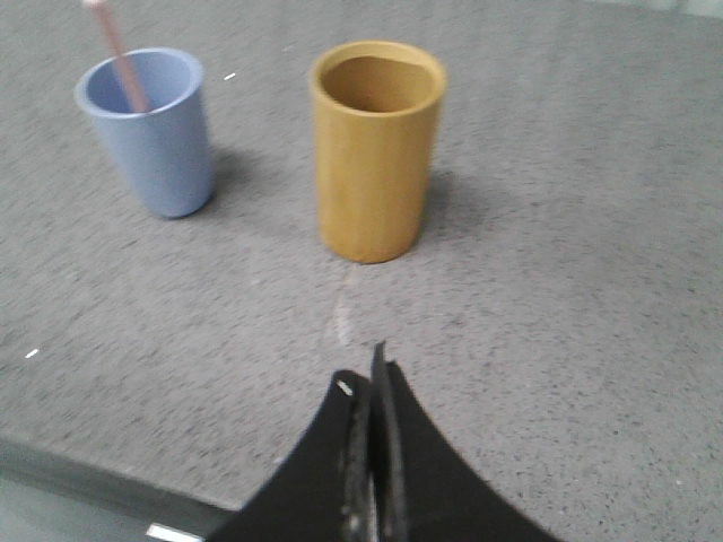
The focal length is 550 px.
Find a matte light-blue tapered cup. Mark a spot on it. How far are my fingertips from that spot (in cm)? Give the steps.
Where the fingertips would meet: pixel (372, 410), depth ≈ 11.7 cm
Matte light-blue tapered cup: pixel (159, 149), depth ≈ 37.5 cm
Ahead = object depth - fingertip depth = 37.5 - 11.7 = 25.8 cm
Right of the fingertips ≈ -13.6 cm
Down from the fingertips ≈ -10.5 cm
Distance = sqrt(ahead^2 + right^2 + down^2) = sqrt(25.8^2 + (-13.6)^2 + (-10.5)^2) = 31.0 cm
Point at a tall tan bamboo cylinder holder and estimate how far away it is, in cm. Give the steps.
Location: (377, 90)
Edge pixels: (378, 41), (378, 261)
Size in pixels = 261 - 41 = 220 px
Physical size ≈ 14.9 cm
Depth = focal length * physical size / size in pixels = 550 * 14.9 / 220 = 37.2 cm
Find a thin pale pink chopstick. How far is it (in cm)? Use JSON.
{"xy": [129, 79], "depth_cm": 31.6}
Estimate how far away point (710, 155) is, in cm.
49.0
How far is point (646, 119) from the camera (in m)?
0.523
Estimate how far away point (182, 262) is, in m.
0.412
